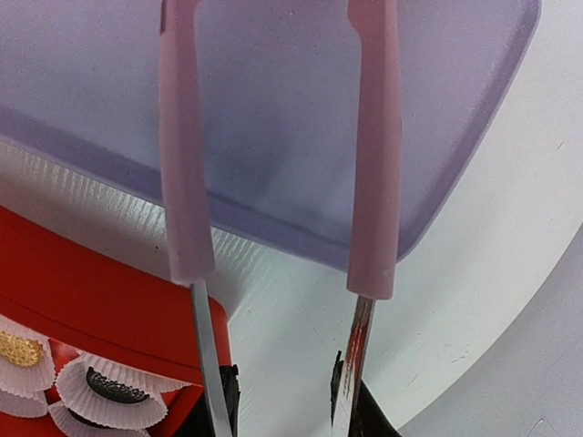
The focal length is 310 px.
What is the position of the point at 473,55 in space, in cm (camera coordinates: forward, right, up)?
(13.1, 10.1, 8.8)

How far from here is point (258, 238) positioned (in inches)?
5.56

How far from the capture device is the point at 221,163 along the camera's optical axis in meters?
0.13

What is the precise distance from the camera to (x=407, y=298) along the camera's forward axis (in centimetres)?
20.6

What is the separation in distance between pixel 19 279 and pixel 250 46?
0.452 feet

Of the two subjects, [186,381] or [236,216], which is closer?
[186,381]

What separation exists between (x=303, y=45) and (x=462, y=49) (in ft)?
0.29

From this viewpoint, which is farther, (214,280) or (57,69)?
(214,280)

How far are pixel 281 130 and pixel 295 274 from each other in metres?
0.08

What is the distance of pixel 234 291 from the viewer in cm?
17.1

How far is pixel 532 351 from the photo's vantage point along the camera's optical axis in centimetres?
25.7

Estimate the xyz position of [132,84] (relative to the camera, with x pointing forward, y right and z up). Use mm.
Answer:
(110, -62, 55)

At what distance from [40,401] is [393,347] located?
288 mm

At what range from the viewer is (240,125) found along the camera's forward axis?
0.420 feet

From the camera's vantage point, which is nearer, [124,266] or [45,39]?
[45,39]

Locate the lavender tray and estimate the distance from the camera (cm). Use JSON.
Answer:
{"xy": [273, 91], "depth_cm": 12.4}

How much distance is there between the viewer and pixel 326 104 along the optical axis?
0.13 m

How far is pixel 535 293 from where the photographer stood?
0.27m

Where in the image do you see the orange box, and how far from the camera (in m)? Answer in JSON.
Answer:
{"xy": [83, 300], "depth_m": 0.113}
